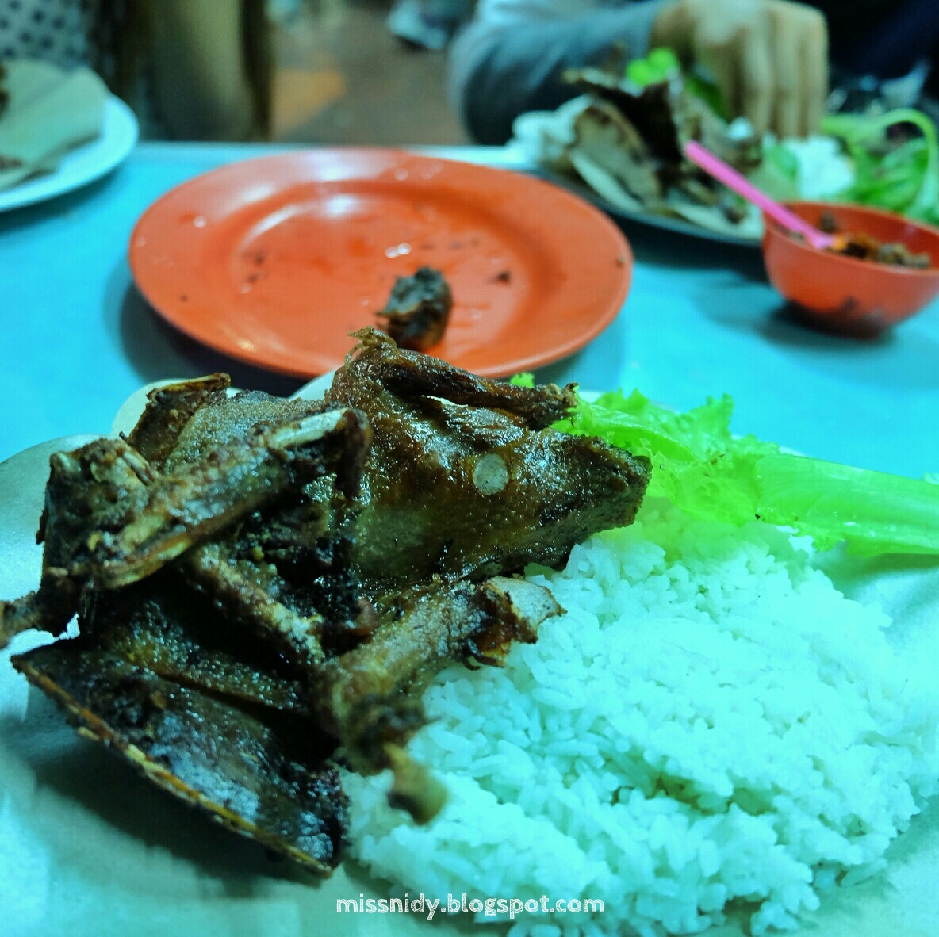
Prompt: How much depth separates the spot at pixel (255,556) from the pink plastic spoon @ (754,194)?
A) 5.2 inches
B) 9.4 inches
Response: B

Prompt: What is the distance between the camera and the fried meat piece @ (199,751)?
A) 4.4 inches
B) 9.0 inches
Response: B

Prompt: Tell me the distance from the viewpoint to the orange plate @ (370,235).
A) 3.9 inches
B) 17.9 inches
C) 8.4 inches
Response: B

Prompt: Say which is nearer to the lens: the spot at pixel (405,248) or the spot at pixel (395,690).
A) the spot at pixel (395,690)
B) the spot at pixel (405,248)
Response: A

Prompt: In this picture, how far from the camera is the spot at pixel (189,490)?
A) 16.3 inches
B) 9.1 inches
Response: B

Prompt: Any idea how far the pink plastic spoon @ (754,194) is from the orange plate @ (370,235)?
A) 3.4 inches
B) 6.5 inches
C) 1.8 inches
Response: B

